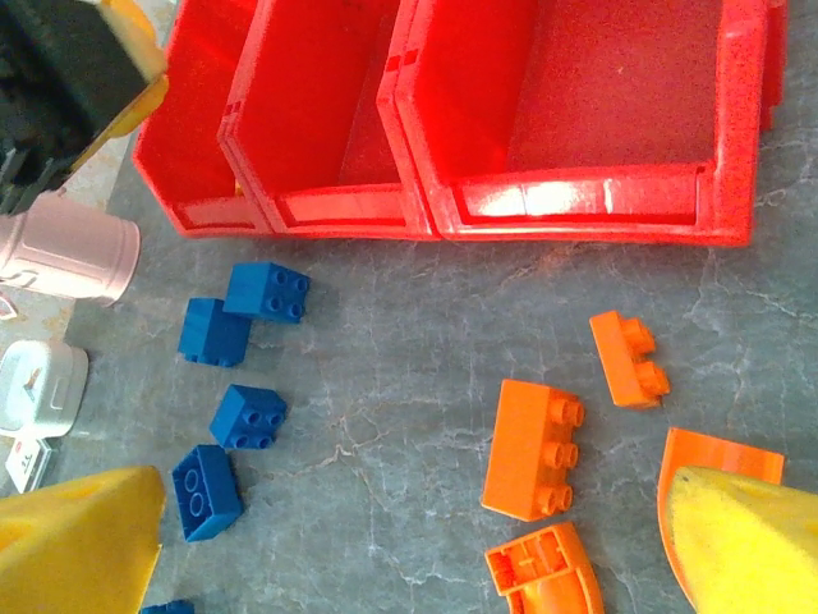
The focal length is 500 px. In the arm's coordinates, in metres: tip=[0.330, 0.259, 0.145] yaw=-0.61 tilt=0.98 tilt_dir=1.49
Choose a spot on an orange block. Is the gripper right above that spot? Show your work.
Orange block: pixel (534, 453)
Where the gripper would land: (616, 485)
Gap right in the picture ≈ -0.019 m
Gap up in the picture ≈ 0.011 m
Picture right, in the arm's axes = (cos(yaw), sin(yaw)) = (cos(-0.61), sin(-0.61)) = (0.820, -0.573)
Picture up, in the arm's axes = (-sin(yaw), cos(yaw)) = (0.573, 0.820)
Move = gap right · picture right + gap up · picture up = -0.019 · (0.820, -0.573) + 0.011 · (0.573, 0.820) = (-0.009, 0.020) m
Goal = tip + move = (0.330, 0.259) + (-0.009, 0.020) = (0.321, 0.279) m
Length of the move = √((-0.009)² + 0.020²) = 0.022 m
Lined up (within 0.02 m)? 0.022 ≥ 0.02, so no
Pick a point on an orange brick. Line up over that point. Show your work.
Orange brick: pixel (541, 569)
Where the gripper would land: (616, 485)
Gap right in the picture ≈ -0.027 m
Gap up in the picture ≈ -0.030 m
Picture right, in the arm's axes = (cos(yaw), sin(yaw)) = (cos(-0.61), sin(-0.61)) = (0.820, -0.573)
Picture up, in the arm's axes = (-sin(yaw), cos(yaw)) = (0.573, 0.820)
Move = gap right · picture right + gap up · picture up = -0.027 · (0.820, -0.573) + (-0.030) · (0.573, 0.820) = (-0.039, -0.009) m
Goal = tip + move = (0.330, 0.259) + (-0.039, -0.009) = (0.291, 0.250) m
Length of the move = √((-0.039)² + (-0.009)²) = 0.040 m
Lined up already (within 0.02 m)? 0.040 ≥ 0.02, so no
